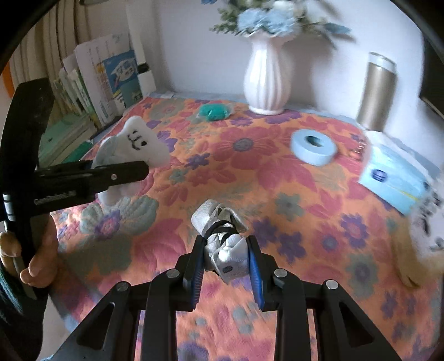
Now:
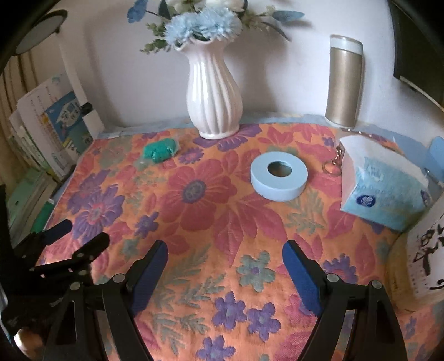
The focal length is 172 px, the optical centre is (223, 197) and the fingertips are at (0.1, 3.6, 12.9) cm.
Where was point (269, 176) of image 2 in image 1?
[307, 143]
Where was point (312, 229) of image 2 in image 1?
[335, 188]
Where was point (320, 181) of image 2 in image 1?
[345, 161]
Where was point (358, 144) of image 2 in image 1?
[378, 137]
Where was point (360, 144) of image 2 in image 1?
[379, 137]
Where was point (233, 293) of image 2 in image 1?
[268, 218]
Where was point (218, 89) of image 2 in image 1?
[274, 76]
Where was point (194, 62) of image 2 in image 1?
[258, 49]
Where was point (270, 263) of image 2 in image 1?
[300, 202]
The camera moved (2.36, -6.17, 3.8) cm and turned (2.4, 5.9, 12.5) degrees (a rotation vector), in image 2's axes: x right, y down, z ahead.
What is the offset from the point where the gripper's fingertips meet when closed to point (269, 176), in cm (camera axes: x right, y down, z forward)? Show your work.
In image 1: (307, 143)
Lens distortion: too large to triangulate
Estimated depth ≈ 18.1 cm
Right of the camera ≈ 5.0 cm
Down from the camera ≈ -2.2 cm
From the fingertips = (right, down, depth) - fingertips = (5.0, -2.2, 18.1) - (0.1, 3.6, 12.9) = (4.9, -5.8, 5.2) cm
If I closed now, would that point be between the fingertips? no
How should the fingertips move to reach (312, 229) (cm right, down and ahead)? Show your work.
In image 1: (335, 188)
Lens distortion: too large to triangulate
Estimated depth ≈ 15.3 cm
Right of the camera ≈ 8.9 cm
Down from the camera ≈ 3.2 cm
From the fingertips = (right, down, depth) - fingertips = (8.9, 3.2, 15.3) - (0.1, 3.6, 12.9) = (8.8, -0.4, 2.4) cm
If I closed now, would that point be between the fingertips? no
